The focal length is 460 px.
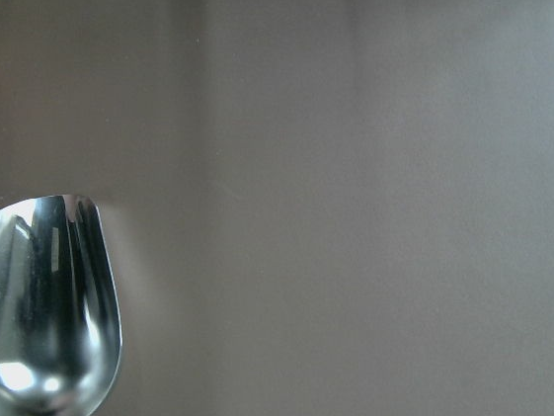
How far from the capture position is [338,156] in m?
0.309

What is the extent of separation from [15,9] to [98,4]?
5.8cm

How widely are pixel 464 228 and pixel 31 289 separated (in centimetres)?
28.2

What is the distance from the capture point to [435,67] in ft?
1.033

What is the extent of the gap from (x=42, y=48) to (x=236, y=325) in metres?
0.231

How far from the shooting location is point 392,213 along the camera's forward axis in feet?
1.007

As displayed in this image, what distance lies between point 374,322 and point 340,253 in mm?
51

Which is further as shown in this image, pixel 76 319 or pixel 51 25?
pixel 51 25

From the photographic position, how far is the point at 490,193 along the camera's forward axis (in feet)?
1.013

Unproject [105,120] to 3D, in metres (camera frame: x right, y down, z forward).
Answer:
(-0.117, -0.060, 0.309)

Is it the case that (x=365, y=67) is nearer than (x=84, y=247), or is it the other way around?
(x=84, y=247)

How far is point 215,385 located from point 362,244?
0.134 metres

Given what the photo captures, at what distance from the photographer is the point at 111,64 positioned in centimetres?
31.2

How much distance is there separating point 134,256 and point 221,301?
6.6 cm

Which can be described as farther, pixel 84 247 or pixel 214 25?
pixel 214 25

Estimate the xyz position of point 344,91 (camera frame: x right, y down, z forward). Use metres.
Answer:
(0.045, -0.079, 0.313)

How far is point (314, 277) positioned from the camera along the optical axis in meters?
0.303

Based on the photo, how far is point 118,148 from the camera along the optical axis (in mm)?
307

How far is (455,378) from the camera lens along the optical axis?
0.299 metres

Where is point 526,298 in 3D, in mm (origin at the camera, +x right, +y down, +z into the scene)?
(165, 60, 304)

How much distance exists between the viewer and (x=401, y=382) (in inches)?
11.76
